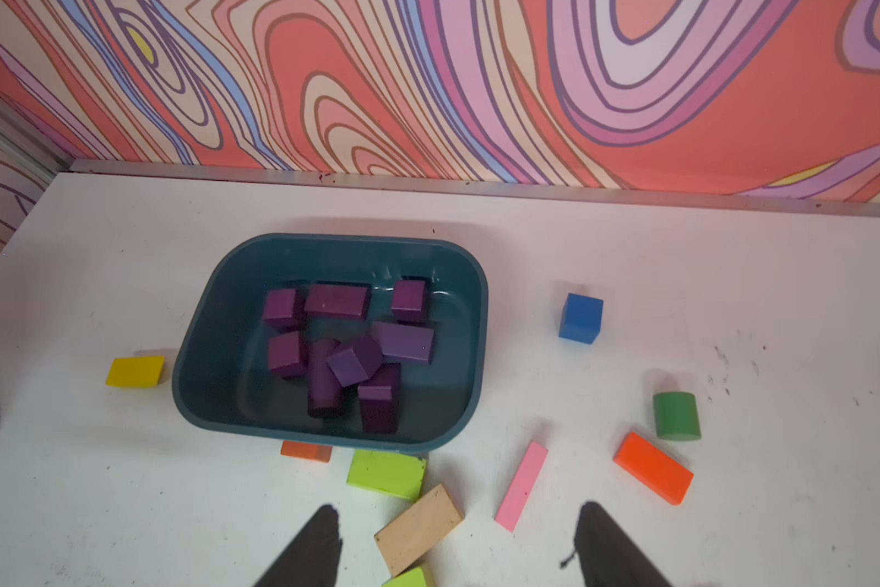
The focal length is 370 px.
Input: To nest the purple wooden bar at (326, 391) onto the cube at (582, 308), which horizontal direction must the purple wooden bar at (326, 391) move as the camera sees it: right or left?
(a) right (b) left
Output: a
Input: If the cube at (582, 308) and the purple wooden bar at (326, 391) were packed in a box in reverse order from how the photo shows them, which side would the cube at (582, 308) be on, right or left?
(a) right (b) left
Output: b
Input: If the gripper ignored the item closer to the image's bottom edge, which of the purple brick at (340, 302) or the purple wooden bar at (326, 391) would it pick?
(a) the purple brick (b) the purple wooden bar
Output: a
